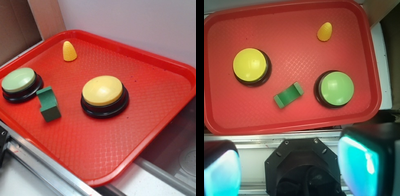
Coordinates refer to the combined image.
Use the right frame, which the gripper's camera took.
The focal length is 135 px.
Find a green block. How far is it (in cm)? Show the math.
Position in the image: (287, 95)
Edges: (276, 103), (300, 87)
Size in pixels = sqrt((300 - 276)**2 + (103 - 87)**2) = 29 px
Physical size ~ 6.1 cm
Depth = focal length * physical size / size in pixels = 135 * 6.1 / 29 = 28.4 cm
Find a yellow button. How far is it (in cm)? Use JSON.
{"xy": [250, 65], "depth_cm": 27.9}
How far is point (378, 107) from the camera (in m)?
0.300
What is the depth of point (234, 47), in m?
0.314
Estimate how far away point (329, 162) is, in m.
0.257
